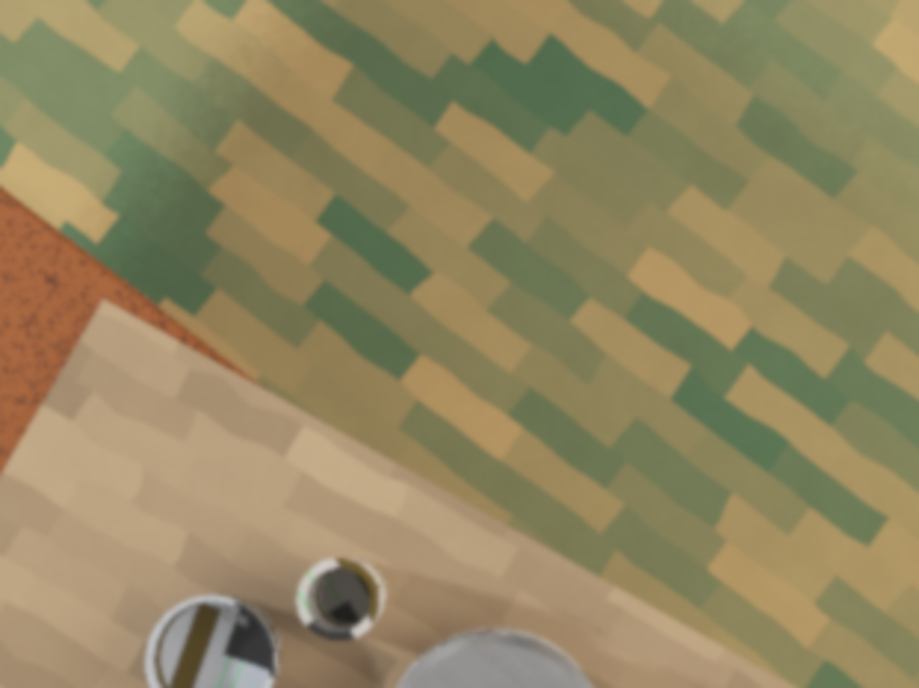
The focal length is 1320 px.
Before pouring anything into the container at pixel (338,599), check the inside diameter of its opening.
0.024 meters
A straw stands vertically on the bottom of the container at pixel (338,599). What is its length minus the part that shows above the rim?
0.039 meters
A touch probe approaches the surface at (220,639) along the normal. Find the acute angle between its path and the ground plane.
90°
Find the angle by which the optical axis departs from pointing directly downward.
8°
